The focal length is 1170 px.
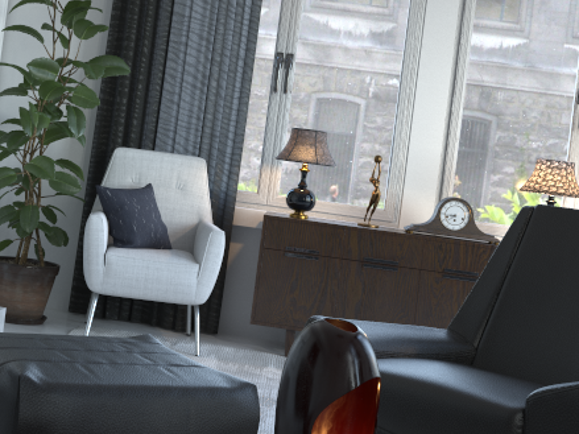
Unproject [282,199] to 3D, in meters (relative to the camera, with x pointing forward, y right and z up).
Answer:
(5.63, -0.03, 0.08)

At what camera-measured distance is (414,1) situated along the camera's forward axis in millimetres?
5579

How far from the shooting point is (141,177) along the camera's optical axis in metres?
5.33

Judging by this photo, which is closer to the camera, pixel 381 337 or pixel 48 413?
pixel 48 413

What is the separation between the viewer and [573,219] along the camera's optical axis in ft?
11.3

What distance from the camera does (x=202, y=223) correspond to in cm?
531

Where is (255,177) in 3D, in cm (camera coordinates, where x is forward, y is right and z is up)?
(565, -17, 19)

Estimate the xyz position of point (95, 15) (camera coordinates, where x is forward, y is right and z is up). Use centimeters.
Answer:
(561, -95, 99)

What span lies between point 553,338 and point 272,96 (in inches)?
102

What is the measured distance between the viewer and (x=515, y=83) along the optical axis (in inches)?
221

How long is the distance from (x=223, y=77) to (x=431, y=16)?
1032 mm

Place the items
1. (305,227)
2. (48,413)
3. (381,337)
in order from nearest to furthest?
(48,413) → (381,337) → (305,227)

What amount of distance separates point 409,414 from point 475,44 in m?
3.05

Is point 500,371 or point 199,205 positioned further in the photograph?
point 199,205

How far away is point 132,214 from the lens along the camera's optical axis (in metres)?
5.01

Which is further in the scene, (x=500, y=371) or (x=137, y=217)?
(x=137, y=217)

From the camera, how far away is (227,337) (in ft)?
18.3

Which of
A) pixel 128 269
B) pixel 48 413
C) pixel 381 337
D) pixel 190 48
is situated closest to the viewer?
pixel 48 413

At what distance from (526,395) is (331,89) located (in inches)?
116

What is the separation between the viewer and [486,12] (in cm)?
560

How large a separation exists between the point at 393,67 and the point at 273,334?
4.58 feet

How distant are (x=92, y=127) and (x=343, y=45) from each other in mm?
1279

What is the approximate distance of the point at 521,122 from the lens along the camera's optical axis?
562cm
